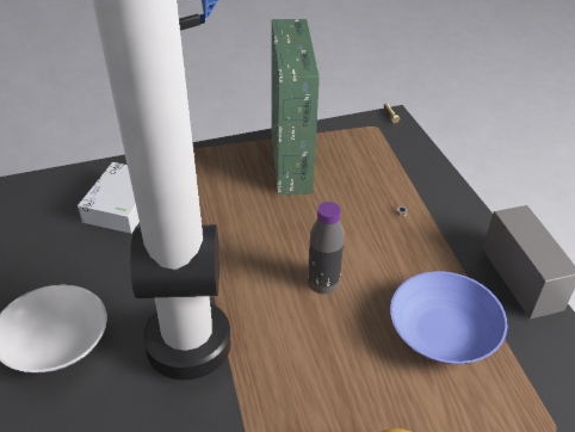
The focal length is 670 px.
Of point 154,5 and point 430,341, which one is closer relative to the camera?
point 154,5

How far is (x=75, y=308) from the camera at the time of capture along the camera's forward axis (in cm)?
91.0

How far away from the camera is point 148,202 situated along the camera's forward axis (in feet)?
2.162

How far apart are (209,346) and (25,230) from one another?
38.1 centimetres

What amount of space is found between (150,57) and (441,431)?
1.780ft

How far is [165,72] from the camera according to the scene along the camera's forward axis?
0.556 metres

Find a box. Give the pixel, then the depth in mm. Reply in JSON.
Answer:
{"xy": [294, 105], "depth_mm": 987}

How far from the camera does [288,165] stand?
41.79 inches

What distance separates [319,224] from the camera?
87.7 centimetres

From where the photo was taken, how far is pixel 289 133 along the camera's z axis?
3.346 ft

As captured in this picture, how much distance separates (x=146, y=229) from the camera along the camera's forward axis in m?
0.696

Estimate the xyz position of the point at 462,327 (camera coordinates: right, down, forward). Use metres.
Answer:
(0.239, 0.153, 0.900)

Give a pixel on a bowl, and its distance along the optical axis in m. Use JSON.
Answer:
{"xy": [48, 328], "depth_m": 0.894}

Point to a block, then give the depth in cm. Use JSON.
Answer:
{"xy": [530, 261], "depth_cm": 89.1}

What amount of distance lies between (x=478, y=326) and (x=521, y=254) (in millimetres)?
117

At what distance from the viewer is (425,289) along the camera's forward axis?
36.60 inches

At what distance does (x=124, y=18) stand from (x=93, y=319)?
492mm

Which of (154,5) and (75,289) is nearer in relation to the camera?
(154,5)

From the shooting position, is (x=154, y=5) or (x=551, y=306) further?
(x=551, y=306)

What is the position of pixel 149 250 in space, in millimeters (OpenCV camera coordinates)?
(-145, 36, 720)

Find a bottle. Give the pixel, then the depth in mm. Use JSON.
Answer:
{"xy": [326, 250], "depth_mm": 887}
